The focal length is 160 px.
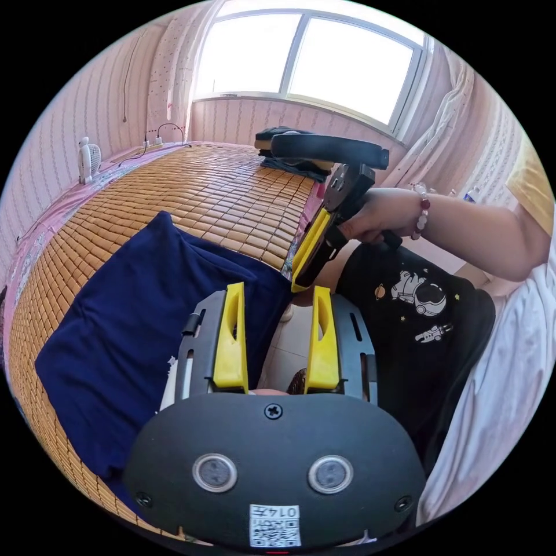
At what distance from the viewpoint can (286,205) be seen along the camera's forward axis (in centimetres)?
36.9

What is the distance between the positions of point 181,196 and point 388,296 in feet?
1.576

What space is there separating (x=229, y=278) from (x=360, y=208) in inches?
7.27

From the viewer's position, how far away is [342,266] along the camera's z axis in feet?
0.777

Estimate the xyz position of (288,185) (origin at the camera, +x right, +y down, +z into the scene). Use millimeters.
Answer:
(22, -302, 444)

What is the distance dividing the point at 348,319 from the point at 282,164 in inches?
24.63

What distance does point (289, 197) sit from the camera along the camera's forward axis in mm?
397

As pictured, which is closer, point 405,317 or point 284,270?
point 405,317

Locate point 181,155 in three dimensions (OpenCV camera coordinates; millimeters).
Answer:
(-482, -626, 556)

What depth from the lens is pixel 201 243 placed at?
0.812 feet

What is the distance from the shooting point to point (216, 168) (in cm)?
46.3

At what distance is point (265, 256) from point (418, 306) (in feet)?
0.751

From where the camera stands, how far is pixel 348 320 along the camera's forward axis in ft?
0.288

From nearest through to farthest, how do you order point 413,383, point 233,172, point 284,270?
1. point 413,383
2. point 284,270
3. point 233,172

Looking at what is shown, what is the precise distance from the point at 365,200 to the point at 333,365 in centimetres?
15.0

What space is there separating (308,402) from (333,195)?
0.558 ft

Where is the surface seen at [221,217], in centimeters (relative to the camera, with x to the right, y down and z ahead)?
(-12.1, -13.7, 30.6)

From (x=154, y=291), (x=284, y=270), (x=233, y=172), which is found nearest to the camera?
(x=154, y=291)

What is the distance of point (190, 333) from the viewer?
7.7 centimetres

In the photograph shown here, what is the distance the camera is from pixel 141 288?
0.182m

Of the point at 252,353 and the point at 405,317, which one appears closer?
the point at 405,317

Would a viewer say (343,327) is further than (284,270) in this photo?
No

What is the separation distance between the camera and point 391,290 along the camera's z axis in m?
0.171
